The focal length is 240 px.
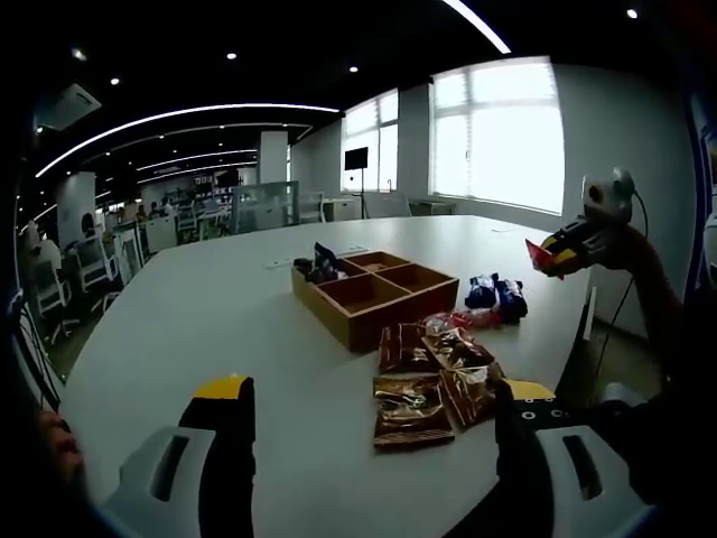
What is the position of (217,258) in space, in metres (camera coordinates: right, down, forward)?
(-0.469, -0.043, 0.605)

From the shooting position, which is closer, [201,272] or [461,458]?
[461,458]

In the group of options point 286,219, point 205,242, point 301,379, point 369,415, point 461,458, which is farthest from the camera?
point 286,219

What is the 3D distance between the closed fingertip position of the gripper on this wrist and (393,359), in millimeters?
118

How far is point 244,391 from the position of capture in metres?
0.081

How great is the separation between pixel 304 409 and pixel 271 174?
5.808 m

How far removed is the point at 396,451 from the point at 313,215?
11.229 feet

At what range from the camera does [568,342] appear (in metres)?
0.244

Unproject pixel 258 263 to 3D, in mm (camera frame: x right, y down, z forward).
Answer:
(-294, -22, 558)

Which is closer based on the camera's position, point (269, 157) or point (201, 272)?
point (201, 272)

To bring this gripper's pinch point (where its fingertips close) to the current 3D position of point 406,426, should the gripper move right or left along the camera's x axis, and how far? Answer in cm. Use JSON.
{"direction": "right", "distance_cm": 2.9}

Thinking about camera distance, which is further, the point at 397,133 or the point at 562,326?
the point at 397,133

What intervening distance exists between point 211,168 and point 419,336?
682.1 centimetres

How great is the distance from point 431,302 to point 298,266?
225 mm

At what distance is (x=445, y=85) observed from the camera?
222.4 cm

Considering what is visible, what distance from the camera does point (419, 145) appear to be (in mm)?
2815

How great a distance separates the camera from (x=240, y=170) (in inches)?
199.36

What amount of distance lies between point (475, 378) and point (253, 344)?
256mm

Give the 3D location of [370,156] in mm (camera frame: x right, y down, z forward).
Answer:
(-24, -2036, 3767)

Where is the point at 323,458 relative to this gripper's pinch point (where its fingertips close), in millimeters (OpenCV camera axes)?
(-34, 89, 8)

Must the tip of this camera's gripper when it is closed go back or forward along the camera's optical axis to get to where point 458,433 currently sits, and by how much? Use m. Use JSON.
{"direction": "forward", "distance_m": 0.027}

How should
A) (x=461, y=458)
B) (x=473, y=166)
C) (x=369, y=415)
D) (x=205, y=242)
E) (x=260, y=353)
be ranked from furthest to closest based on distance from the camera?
(x=473, y=166) > (x=205, y=242) > (x=260, y=353) > (x=369, y=415) > (x=461, y=458)

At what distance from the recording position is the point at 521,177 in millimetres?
1893

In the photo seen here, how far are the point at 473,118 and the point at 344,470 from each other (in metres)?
3.020

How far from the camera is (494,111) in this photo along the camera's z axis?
6.119ft

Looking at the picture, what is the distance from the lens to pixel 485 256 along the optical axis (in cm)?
66.0

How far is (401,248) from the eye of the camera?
71.8 cm
